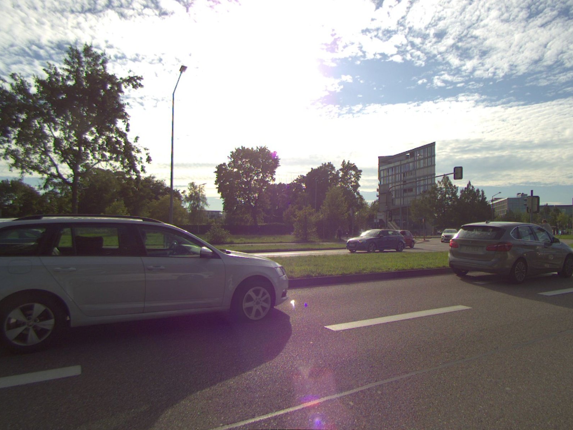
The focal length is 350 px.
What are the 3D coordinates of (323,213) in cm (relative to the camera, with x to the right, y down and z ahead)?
(428, -14, 4030)

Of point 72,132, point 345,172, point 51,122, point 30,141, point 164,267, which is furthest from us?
point 345,172

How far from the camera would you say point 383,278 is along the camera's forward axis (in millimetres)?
8996

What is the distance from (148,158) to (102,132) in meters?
3.89

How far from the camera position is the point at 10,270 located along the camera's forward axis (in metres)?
3.74

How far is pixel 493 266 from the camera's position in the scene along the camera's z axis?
8.73 meters

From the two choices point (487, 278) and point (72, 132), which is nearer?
point (487, 278)

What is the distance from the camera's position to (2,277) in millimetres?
3729

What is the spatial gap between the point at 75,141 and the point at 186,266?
60.2ft

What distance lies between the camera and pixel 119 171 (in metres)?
22.4

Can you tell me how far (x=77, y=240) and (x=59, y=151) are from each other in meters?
17.4

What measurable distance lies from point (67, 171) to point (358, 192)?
194 ft

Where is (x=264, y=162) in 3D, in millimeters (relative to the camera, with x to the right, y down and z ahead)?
(-4790, -11423, 79644)

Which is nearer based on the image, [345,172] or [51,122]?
[51,122]

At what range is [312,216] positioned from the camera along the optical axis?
36.3 metres

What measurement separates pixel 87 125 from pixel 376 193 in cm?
2503

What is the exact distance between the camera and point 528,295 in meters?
7.20

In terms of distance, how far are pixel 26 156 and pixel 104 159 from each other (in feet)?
12.4

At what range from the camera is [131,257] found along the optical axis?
14.5 ft

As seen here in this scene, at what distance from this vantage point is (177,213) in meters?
79.8

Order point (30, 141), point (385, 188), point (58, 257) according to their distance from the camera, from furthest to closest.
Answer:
point (385, 188)
point (30, 141)
point (58, 257)

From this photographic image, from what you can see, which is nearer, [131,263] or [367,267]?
[131,263]

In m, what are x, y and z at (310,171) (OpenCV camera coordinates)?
(5.50, -9.31, 79.30)
